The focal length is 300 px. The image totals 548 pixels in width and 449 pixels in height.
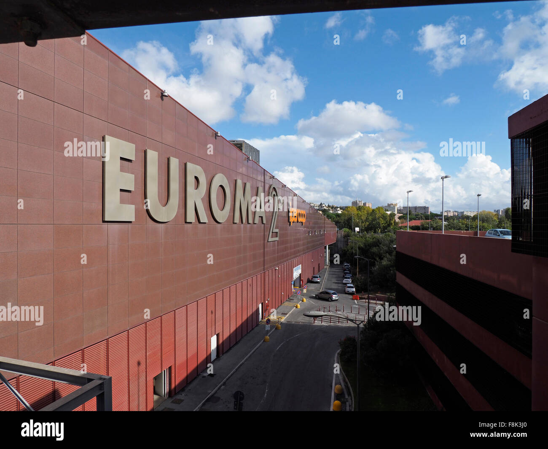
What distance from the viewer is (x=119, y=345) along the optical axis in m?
12.9

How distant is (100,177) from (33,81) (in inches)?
143

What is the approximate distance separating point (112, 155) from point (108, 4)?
1071cm

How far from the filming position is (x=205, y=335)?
20078mm

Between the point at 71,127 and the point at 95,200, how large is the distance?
2682mm

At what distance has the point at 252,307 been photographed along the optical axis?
28781mm

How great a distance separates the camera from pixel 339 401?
1608cm

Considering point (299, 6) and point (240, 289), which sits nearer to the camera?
point (299, 6)

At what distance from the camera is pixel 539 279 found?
7.98 meters

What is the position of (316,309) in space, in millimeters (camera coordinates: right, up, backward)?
(5079, -10058, -35906)

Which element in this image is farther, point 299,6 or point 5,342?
point 5,342

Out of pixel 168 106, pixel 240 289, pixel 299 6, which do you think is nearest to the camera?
pixel 299 6

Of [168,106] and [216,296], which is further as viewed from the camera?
[216,296]

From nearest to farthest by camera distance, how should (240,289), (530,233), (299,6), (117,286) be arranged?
(299,6) < (530,233) < (117,286) < (240,289)

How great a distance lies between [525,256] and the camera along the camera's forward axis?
30.0 ft

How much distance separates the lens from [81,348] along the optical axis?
11125mm

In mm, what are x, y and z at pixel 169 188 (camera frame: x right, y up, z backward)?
(-5481, 1905, -15891)

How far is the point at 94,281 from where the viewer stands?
1162cm

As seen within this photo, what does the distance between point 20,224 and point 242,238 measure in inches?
682

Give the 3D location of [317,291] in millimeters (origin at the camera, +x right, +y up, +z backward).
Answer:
(6625, -10276, -46375)

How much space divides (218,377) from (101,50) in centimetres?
1827

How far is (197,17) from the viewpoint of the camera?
10.2ft

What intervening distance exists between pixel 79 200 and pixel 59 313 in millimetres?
3987
